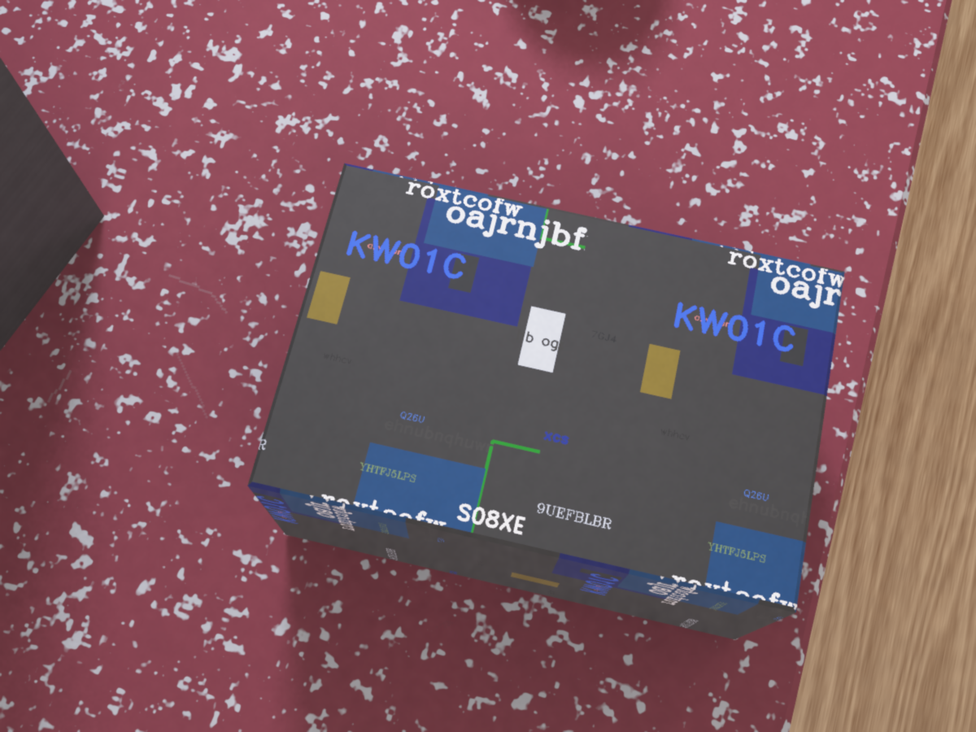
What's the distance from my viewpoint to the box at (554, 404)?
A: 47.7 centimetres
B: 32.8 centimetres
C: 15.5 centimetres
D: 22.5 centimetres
D
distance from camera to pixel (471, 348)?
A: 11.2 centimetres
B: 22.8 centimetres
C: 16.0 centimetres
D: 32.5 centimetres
B
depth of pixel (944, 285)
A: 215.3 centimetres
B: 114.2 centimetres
B
